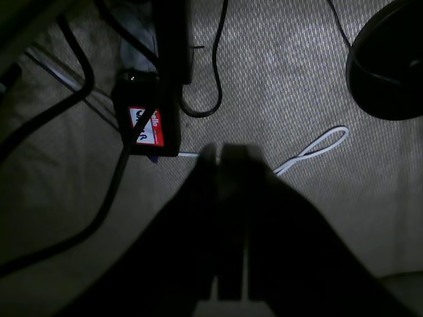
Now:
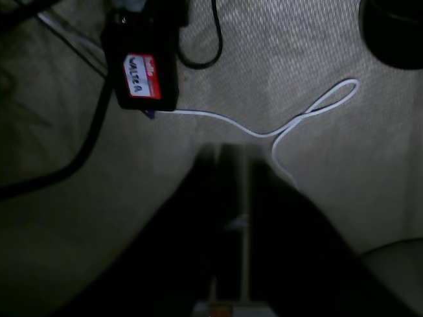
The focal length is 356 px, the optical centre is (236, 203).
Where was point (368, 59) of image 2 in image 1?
[355, 110]
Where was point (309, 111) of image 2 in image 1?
[302, 155]
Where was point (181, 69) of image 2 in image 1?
[183, 117]
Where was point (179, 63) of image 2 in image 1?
[181, 112]
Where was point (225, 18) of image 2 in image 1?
[224, 74]
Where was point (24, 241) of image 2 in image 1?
[25, 273]
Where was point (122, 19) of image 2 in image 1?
[131, 77]
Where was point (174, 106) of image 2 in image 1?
[177, 150]
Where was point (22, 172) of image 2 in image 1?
[28, 207]
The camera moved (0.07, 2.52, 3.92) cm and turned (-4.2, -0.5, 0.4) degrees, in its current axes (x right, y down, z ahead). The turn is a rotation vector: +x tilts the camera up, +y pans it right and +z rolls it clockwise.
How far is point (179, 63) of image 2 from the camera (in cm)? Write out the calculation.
In image 1: (181, 112)
Lens distortion: small
Corrected for the turn = (181, 112) rotated by (4.2, 0.5, -0.4) degrees = (182, 84)
Shift in y = 84 - 63 = 21 px
Pixels from centre = 84 - 203 = -119 px
Depth = (focal length * move down - pixels from centre * move ahead) / shift = (356 * 2.52 - (-119) * 3.92) / 21 = (897.12 - (-466.48)) / 21 = 1363.6 / 21 = 64.9 cm
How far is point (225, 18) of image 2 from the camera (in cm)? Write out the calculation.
In image 1: (224, 74)
Lens distortion: small
Corrected for the turn = (224, 74) rotated by (4.2, 0.5, -0.4) degrees = (226, 44)
Shift in y = 44 - 18 = 26 px
Pixels from centre = 44 - 203 = -159 px
Depth = (focal length * move down - pixels from centre * move ahead) / shift = (356 * 2.52 - (-159) * 3.92) / 26 = (897.12 - (-623.28)) / 26 = 1520.4 / 26 = 58.5 cm
